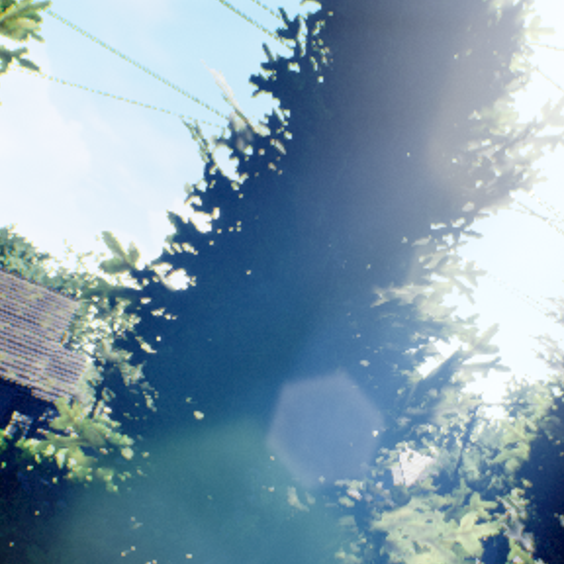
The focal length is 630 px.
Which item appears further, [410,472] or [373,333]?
[410,472]

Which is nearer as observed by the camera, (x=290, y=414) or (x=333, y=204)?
(x=290, y=414)

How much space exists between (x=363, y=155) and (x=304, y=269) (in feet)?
5.59

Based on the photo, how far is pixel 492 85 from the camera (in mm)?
7897

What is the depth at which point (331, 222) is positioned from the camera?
23.0 ft

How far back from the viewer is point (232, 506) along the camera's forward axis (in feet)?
19.9

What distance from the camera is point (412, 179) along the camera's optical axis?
6.39 meters

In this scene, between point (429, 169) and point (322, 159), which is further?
point (322, 159)

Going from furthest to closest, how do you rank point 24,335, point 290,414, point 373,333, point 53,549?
1. point 24,335
2. point 373,333
3. point 290,414
4. point 53,549

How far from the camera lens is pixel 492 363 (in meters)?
5.95

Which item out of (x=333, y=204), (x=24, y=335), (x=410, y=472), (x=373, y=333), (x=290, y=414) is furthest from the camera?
(x=410, y=472)

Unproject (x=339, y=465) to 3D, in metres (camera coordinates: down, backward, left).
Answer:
(1.77, -5.91, -0.58)

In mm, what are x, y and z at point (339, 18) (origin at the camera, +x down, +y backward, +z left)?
(-3057, -7680, -752)

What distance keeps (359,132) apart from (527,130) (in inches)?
71.2

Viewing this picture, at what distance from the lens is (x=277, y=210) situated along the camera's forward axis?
6.65 metres

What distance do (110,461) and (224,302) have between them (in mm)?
2565

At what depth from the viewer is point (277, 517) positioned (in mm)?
4393

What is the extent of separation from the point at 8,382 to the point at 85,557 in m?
21.0

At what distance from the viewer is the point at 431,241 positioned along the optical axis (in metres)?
6.05

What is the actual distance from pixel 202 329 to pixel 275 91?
9.86 feet

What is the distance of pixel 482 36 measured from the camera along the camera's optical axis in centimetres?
743

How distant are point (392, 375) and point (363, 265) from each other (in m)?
1.30

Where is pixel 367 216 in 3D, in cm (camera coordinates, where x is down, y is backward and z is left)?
(-70, -687, -97)
